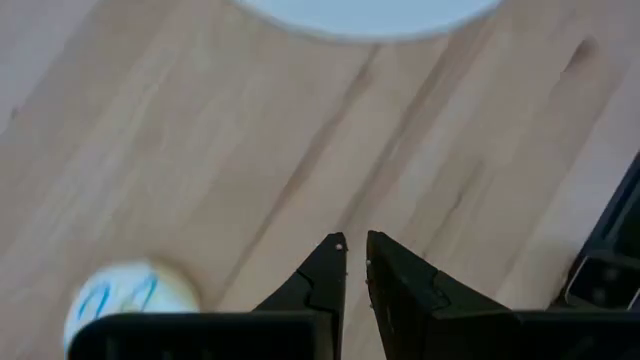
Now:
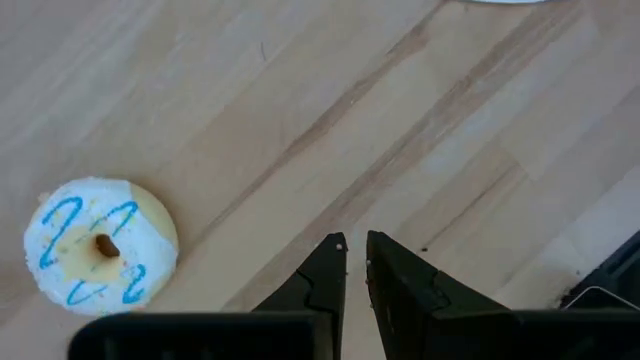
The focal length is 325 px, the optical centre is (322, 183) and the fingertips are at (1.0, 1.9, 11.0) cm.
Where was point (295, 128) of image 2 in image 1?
[279, 182]
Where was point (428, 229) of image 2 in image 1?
[422, 236]
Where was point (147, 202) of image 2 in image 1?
[165, 274]
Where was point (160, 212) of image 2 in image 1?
[178, 280]
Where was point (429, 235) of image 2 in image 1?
[425, 241]
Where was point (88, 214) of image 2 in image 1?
[116, 297]
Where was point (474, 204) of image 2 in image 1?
[457, 205]
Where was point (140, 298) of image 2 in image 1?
out of view
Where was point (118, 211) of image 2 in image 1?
[142, 287]
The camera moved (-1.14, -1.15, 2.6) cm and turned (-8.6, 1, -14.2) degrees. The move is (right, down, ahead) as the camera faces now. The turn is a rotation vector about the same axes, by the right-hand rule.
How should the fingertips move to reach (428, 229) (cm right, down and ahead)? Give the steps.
In image 1: (422, 236)
Lens distortion: small
Without the rotation = (422, 236) rotated by (8.6, -1, 14.2) degrees = (404, 209)
Shift in x = 404 - 428 = -24 px
Pixels from centre = 404 - 322 = 82 px
Depth = (focal length * move right - pixels from centre * move ahead) / shift = (325 * (-1.14) - 82 * 2.6) / (-24) = (-370.5 - 213.2) / (-24) = -583.7 / (-24) = 24.3 cm
Right of the camera = (x - centre x) * depth / focal length = (428 - 322) * 24.3 / 325 = 7.9 cm
Down from the camera = (y - centre y) * depth / focal length = (229 - 183) * 24.3 / 325 = 3.4 cm
From the fingertips = (right, down, depth) - fingertips = (7.9, 3.4, 24.3) - (1.0, 1.9, 11.0) = (6.9, 1.5, 13.3) cm
Between the fingers? no
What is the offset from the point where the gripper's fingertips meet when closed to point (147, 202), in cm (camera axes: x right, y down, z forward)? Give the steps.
In image 1: (165, 274)
Lens distortion: small
Without the rotation = (165, 274) rotated by (8.6, -1, 14.2) degrees = (150, 183)
Shift in y = 183 - 202 = -19 px
Pixels from centre = 183 - 183 = 0 px
Depth = (focal length * move down - pixels from centre * move ahead) / shift = (325 * (-1.15) - 0 * 2.6) / (-19) = (-373.75 - 0) / (-19) = -373.75 / (-19) = 19.7 cm
Right of the camera = (x - centre x) * depth / focal length = (147 - 322) * 19.7 / 325 = -10.6 cm
Down from the camera = (y - centre y) * depth / focal length = (202 - 183) * 19.7 / 325 = 1.2 cm
From the fingertips = (right, down, depth) - fingertips = (-10.6, 1.2, 19.7) - (1.0, 1.9, 11.0) = (-11.6, -0.7, 8.7) cm
Between the fingers? no
